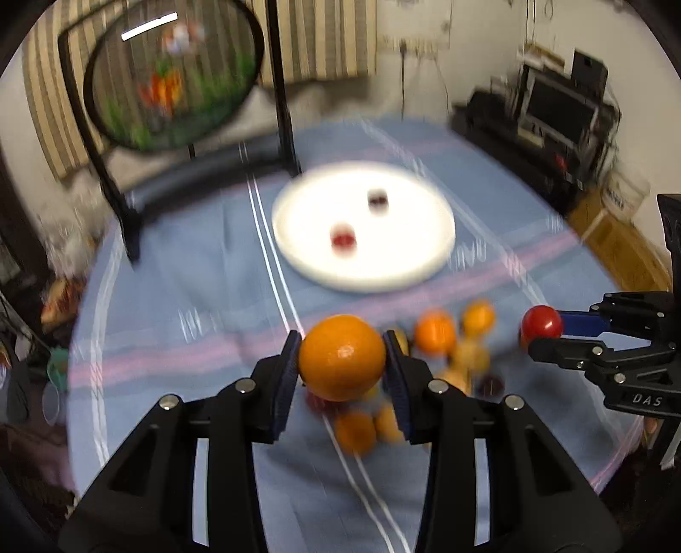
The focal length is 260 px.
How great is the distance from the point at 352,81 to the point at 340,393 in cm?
120.5

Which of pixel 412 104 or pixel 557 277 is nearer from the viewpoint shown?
pixel 557 277

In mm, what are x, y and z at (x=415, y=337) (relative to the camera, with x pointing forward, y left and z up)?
(254, -76, -69)

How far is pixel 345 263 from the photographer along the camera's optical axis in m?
0.34

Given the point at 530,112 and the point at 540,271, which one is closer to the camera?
the point at 540,271

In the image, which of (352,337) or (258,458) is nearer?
(352,337)

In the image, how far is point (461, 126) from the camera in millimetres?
1203

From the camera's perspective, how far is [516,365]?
9.39 inches

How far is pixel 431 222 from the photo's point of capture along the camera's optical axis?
1.219 ft

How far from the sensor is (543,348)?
4.72 inches

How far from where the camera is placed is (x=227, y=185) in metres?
0.44

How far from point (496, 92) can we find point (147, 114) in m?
1.59

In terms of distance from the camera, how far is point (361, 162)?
486mm

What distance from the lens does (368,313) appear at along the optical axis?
29.4 cm

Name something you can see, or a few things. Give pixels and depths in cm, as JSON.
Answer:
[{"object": "dark fruit", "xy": [378, 200], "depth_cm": 39.6}, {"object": "white plate", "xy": [298, 255], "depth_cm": 32.7}, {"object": "round painted screen", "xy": [170, 81], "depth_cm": 25.6}, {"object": "red fruit", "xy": [343, 239], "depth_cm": 33.0}]

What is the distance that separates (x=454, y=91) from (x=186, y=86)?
1.34m

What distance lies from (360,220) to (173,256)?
303 mm

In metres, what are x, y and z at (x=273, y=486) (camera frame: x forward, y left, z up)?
(0.173, 0.061, -0.200)
